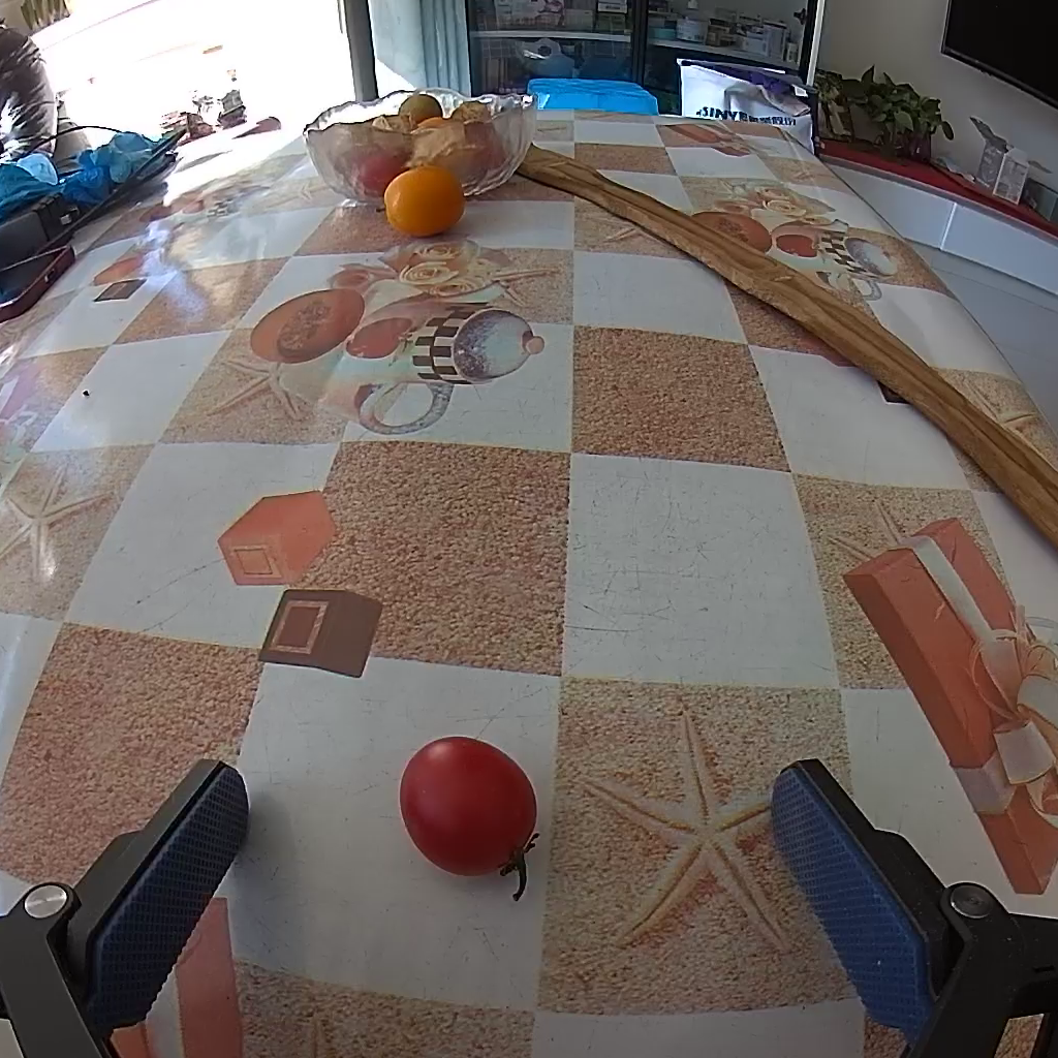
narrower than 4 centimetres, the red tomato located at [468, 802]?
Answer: Yep
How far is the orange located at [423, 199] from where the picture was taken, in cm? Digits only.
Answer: 23.7
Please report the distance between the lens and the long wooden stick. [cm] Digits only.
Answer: 14.6
